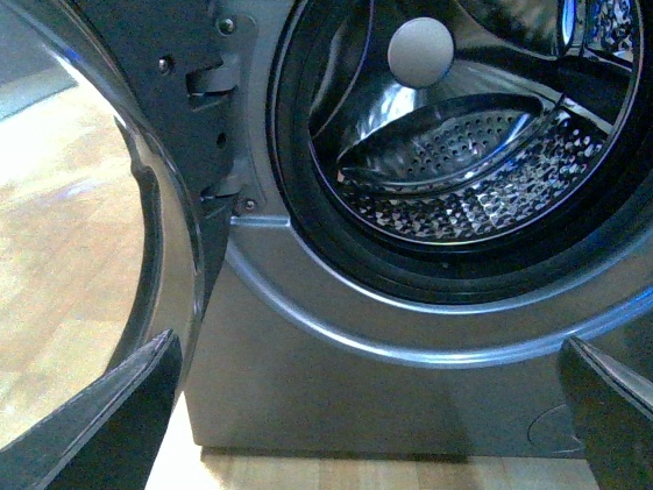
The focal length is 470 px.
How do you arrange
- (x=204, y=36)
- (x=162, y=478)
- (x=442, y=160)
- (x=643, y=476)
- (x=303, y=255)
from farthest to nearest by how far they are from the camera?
(x=442, y=160) → (x=162, y=478) → (x=303, y=255) → (x=204, y=36) → (x=643, y=476)

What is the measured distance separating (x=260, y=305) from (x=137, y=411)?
40.3cm

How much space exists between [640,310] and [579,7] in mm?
454

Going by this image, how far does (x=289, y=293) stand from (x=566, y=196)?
0.32 metres

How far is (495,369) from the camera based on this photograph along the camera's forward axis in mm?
521

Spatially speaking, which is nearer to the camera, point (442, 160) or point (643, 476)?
point (643, 476)

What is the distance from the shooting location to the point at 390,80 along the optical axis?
31.35 inches

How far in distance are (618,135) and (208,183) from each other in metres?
0.40

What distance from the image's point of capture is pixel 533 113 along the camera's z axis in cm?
73.1

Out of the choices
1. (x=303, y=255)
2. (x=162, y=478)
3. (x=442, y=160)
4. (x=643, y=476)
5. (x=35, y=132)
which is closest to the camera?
(x=643, y=476)

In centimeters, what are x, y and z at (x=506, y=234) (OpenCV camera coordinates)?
(20.8, -1.2, 53.8)

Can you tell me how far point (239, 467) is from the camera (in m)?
0.60

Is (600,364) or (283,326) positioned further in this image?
(283,326)

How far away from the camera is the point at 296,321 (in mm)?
492

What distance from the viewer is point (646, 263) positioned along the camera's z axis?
45.0cm

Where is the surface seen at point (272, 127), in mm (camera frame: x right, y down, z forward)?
(-44, -97, 388)

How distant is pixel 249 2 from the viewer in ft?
1.10

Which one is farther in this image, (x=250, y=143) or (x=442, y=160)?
(x=442, y=160)

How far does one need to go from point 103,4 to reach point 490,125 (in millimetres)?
657

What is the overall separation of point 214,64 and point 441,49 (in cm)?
55.2

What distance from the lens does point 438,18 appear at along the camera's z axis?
2.448ft

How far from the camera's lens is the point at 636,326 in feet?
1.57

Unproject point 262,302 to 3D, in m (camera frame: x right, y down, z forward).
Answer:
(-0.066, 0.059, 0.477)
